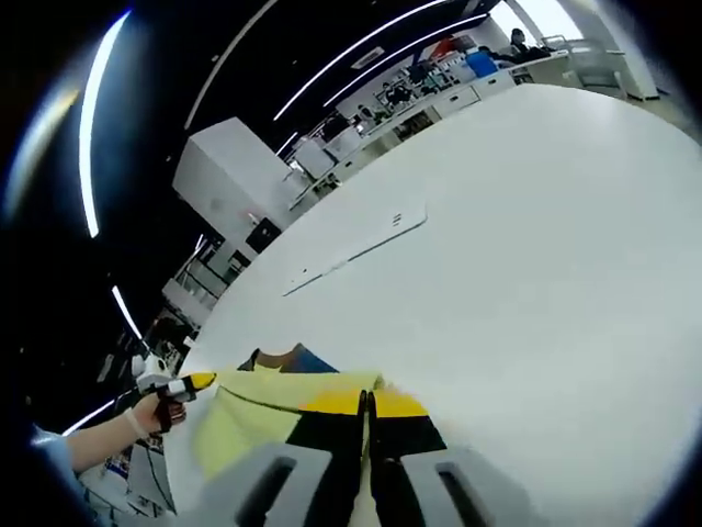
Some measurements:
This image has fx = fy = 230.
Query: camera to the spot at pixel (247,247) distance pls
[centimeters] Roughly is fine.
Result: Approx. 293 cm.
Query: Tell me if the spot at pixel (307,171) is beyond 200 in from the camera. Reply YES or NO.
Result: NO.
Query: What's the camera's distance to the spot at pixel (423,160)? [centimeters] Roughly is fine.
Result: Approx. 40 cm.
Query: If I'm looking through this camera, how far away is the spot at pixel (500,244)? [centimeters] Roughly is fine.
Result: Approx. 15 cm.
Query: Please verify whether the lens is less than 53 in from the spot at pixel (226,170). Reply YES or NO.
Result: NO.
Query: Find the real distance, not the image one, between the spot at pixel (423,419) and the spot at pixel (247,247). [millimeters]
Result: Approx. 3333 mm.
